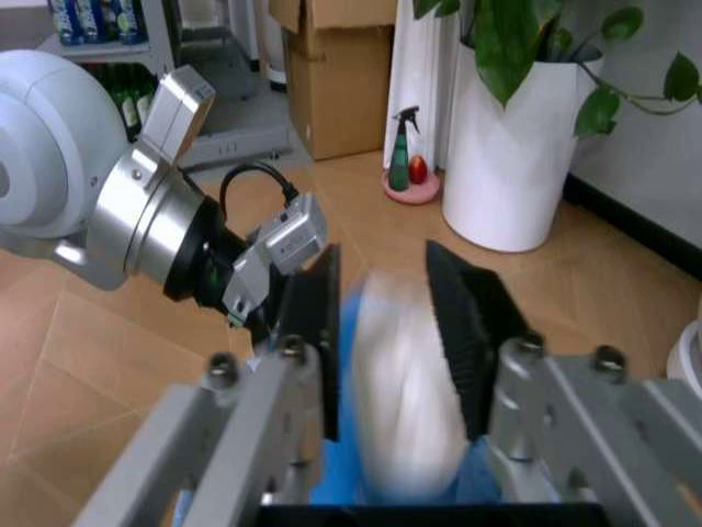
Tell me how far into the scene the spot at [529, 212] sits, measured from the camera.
Roughly 1.031 metres.
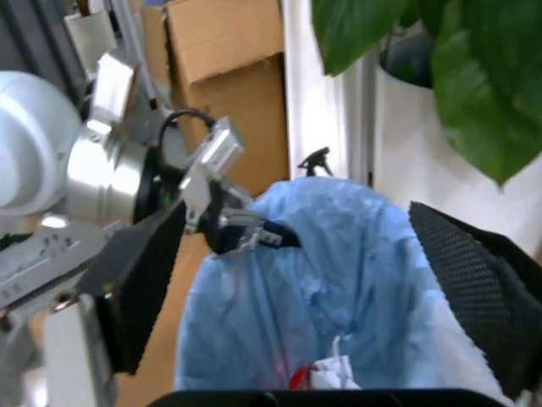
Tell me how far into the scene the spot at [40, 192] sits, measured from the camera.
Roughly 0.231 metres.
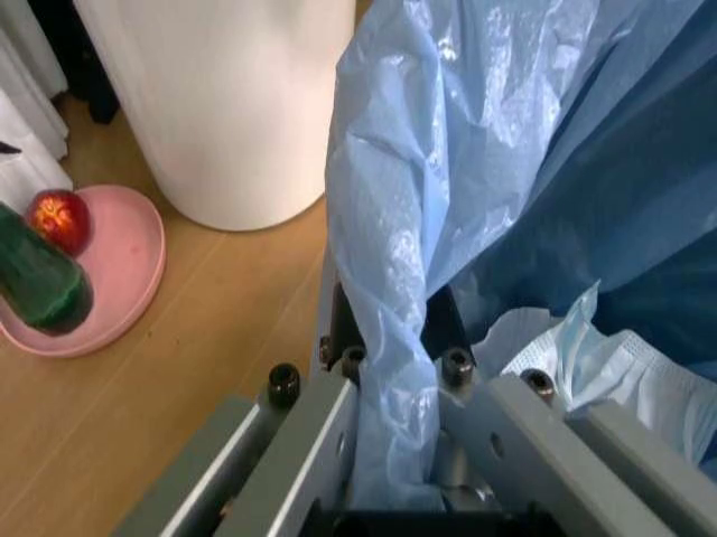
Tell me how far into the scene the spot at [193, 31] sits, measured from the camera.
Roughly 0.361 metres.
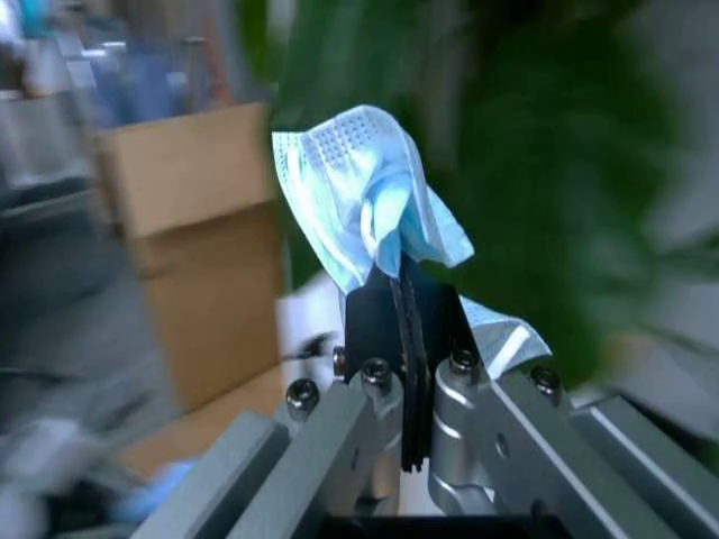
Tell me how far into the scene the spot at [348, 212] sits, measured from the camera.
Roughly 0.137 metres.
